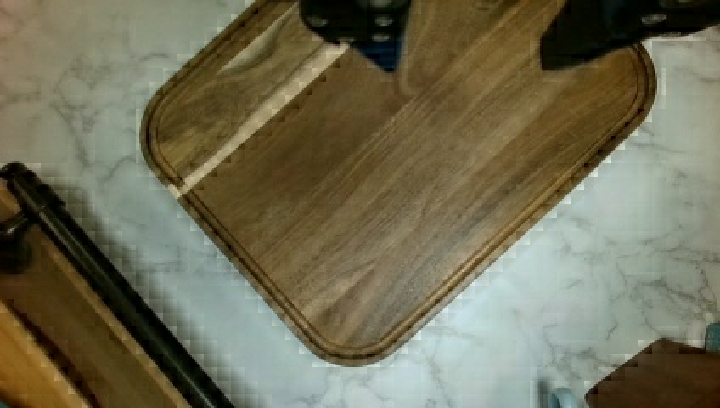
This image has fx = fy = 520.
Q1. So how far away from us is the walnut tray at pixel (399,182) in this picture?
1: 22.0 cm
2: 93.7 cm
3: 10.7 cm
4: 45.4 cm
A1. 4

Q2. So how far away from us is the point at (90,75) in this picture?
1: 79.8 cm
2: 50.8 cm
3: 32.3 cm
4: 20.5 cm
A2. 2

Q3. So how far away from us is the point at (697,203) in this picture?
1: 45.3 cm
2: 23.4 cm
A3. 1

